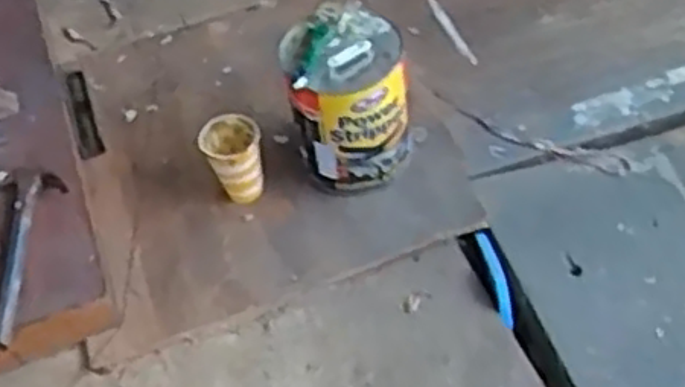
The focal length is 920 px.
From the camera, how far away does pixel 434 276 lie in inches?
49.17

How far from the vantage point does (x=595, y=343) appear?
1.17 meters

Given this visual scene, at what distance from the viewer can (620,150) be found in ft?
4.54

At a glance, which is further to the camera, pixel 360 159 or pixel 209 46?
pixel 209 46

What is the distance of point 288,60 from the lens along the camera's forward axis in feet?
3.97

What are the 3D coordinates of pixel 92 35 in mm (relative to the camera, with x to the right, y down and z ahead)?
(-439, -277, 1589)

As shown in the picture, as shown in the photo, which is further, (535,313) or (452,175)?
(452,175)

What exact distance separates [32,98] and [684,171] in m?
0.99

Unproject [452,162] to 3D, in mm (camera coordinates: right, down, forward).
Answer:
(163, -48, 1363)

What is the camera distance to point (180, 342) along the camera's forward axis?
1217 mm

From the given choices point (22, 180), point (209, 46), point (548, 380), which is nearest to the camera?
point (548, 380)

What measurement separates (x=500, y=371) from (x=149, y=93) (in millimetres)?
722

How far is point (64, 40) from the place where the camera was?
1605 mm

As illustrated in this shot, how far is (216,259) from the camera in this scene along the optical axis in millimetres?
1277

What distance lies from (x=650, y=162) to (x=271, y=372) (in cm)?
64.2

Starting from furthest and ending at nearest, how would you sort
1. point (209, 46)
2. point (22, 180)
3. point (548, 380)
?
point (209, 46) → point (22, 180) → point (548, 380)

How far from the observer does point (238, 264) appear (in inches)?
50.02

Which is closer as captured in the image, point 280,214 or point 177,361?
point 177,361

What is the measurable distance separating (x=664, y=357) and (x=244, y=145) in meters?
0.61

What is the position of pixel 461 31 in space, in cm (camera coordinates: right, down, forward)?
(20.6, -28.0, 156.0)

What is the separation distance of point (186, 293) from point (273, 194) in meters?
0.19

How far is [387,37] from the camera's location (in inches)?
48.05

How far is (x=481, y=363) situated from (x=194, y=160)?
0.53m
